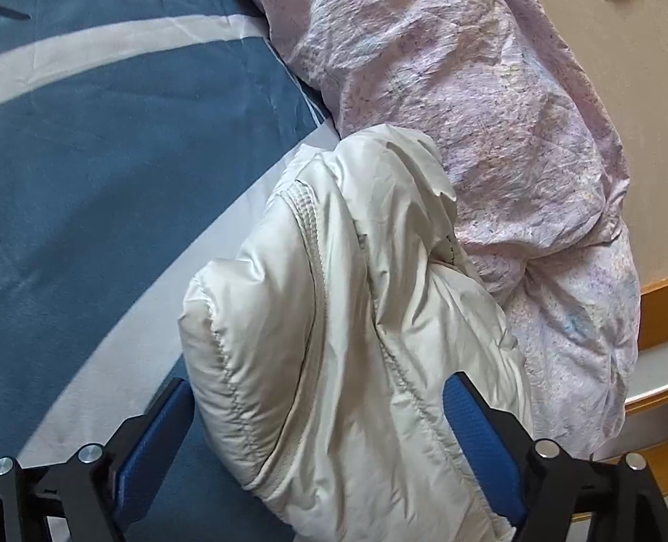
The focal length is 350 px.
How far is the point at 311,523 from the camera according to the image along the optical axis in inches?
3.88

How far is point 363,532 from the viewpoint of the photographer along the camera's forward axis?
9.7cm

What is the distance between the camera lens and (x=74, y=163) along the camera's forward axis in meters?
0.103

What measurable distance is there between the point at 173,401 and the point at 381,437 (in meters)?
0.072

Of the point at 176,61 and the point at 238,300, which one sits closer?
the point at 238,300

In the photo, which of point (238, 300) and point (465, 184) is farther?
point (465, 184)

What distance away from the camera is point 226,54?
0.205 m

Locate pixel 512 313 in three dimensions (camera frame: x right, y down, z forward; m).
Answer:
(0.237, 0.054, 0.417)

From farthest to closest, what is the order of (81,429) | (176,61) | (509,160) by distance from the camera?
(509,160)
(176,61)
(81,429)

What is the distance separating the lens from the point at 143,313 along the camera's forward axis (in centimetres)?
11.6

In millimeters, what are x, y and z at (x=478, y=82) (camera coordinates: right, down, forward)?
(135, -176, 271)

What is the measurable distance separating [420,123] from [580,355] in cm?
42.4

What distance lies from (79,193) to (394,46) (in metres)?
0.261

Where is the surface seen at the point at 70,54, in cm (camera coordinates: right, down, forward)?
(-12.0, -10.3, 10.2)

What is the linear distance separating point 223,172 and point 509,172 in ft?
0.868

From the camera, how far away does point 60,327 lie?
8.7cm

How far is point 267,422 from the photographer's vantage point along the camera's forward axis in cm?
10.0

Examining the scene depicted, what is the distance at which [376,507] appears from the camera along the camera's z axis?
0.101m

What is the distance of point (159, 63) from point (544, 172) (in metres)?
0.365

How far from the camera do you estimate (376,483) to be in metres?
0.105

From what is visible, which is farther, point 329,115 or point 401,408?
point 329,115

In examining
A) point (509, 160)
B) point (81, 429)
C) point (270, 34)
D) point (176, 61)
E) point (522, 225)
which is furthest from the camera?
point (522, 225)

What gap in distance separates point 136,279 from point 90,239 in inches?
0.95
